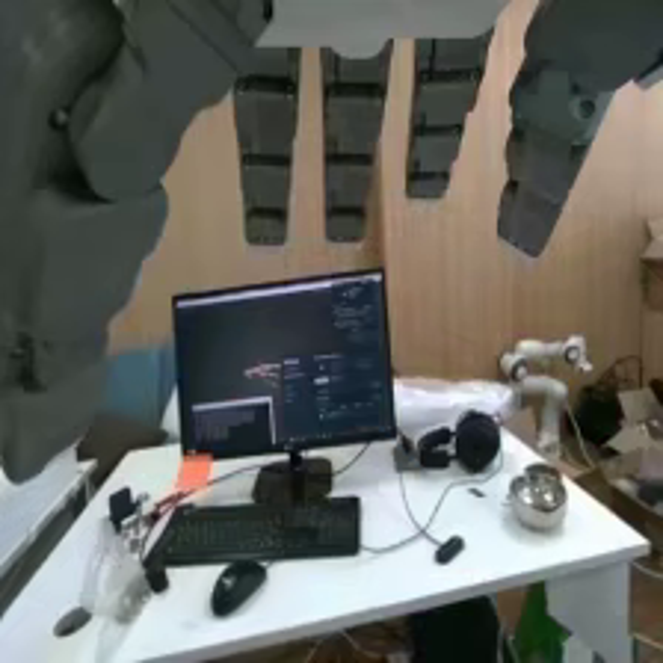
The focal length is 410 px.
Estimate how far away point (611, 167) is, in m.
2.92
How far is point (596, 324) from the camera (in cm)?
300.9
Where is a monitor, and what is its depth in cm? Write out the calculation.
Pixel: (285, 362)
Edges: (178, 392), (391, 377)
Apparent size = sqrt((391 - 178)**2 + (392 - 377)**2) = 214 px
Real size ~ 53.8 cm
Distance from the camera = focal length * real size / apparent size = 410 * 53.8 / 214 = 103.1 cm
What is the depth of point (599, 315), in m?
3.01
